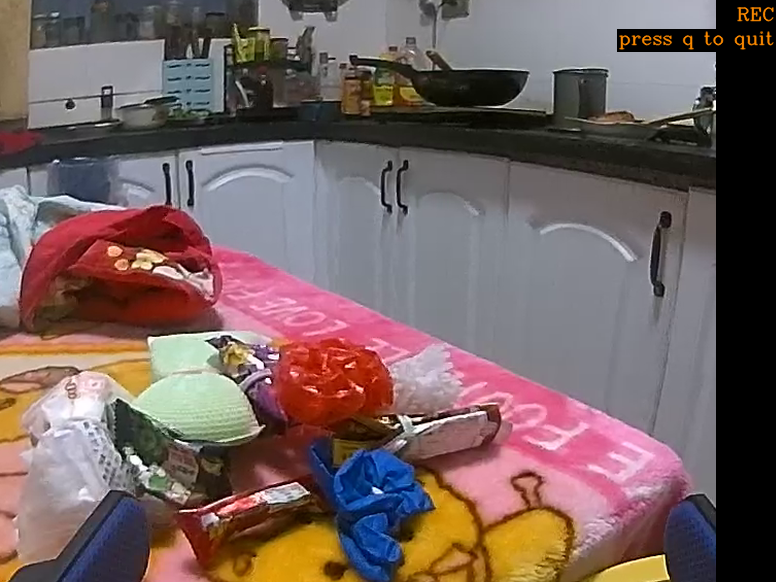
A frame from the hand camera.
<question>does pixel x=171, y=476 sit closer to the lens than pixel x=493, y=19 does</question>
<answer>Yes.</answer>
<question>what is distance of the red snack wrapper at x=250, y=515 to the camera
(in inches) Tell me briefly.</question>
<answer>Estimated at 12.3 inches.</answer>
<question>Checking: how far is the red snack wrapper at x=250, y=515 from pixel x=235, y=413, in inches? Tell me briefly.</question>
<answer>About 2.8 inches apart.</answer>
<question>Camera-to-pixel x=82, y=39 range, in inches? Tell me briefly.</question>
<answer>It's 77.7 inches away.</answer>
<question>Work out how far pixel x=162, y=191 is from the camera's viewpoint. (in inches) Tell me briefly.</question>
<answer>65.4 inches, roughly.</answer>
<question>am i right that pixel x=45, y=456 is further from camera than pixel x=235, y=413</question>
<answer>No.</answer>
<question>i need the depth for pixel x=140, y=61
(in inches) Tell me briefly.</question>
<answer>About 81.0 inches.</answer>
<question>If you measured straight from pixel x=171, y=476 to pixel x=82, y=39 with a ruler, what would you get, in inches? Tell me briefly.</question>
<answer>Close to 83.1 inches.</answer>
